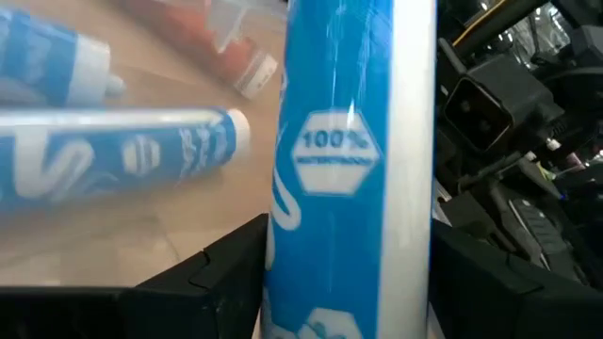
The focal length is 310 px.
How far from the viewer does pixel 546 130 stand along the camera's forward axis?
186mm

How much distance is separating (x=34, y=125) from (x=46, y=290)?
0.447 ft

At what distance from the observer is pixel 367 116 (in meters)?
0.069

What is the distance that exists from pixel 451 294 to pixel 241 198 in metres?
0.214

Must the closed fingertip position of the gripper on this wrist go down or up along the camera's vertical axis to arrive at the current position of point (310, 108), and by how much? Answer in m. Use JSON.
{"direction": "up", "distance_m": 0.034}

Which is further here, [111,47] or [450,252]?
[111,47]

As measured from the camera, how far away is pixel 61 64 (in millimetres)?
149

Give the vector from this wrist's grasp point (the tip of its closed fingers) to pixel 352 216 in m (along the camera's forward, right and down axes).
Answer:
(-0.041, 0.001, -0.009)

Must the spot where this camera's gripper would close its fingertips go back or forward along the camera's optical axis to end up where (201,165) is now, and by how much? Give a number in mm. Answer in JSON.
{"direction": "forward", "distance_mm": 95}

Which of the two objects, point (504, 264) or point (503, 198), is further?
point (503, 198)

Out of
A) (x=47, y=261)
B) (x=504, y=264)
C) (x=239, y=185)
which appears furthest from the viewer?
(x=239, y=185)

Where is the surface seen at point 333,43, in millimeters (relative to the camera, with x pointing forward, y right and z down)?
(71, 7, -30)

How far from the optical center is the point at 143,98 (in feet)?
0.791

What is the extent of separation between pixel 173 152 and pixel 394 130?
151mm

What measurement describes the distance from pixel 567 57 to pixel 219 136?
247 millimetres

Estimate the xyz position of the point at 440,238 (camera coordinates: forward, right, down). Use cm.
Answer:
(7.8, 3.5, 1.7)

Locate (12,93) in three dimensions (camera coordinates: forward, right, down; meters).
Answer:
(0.140, -0.135, -0.036)

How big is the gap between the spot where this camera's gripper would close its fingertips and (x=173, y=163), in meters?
0.120

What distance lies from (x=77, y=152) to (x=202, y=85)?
170 millimetres

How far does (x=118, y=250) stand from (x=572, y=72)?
0.312 meters

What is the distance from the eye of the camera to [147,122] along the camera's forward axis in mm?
172

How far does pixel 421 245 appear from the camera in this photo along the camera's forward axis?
71 mm

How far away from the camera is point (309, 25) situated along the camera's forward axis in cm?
7.4

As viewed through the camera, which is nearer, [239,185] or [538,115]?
[538,115]

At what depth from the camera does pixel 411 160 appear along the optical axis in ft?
0.230

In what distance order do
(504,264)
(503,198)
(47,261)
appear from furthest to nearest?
(503,198) → (47,261) → (504,264)

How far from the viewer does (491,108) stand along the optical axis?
18.5 centimetres
